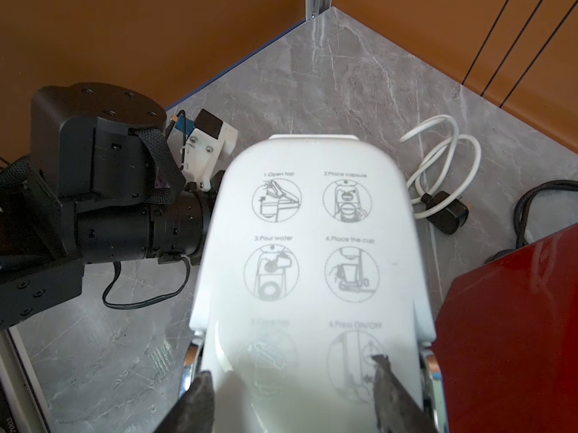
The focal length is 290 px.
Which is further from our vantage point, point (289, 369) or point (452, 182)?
point (452, 182)

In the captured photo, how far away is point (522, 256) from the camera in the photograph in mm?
240

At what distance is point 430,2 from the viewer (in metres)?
0.487

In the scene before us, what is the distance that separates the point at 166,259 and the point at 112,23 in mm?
355

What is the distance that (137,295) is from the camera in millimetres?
363

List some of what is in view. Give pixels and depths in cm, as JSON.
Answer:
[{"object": "red coffee machine", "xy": [540, 325], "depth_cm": 18.5}]

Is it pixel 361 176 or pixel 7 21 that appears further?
pixel 7 21

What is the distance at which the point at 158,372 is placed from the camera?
323 millimetres

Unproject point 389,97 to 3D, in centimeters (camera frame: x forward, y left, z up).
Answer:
(49.4, -17.1, 18.8)

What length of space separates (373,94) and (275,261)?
0.460m

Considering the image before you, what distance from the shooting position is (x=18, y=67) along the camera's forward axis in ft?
1.237

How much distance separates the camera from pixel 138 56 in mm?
463

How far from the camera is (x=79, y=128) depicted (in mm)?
165

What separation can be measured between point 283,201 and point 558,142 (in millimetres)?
522

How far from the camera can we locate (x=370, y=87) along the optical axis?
0.506m

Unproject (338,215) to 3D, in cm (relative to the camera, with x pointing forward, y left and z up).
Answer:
(12.9, -2.2, 0.1)

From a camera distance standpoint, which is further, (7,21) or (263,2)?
(263,2)

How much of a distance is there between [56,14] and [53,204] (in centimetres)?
32.9
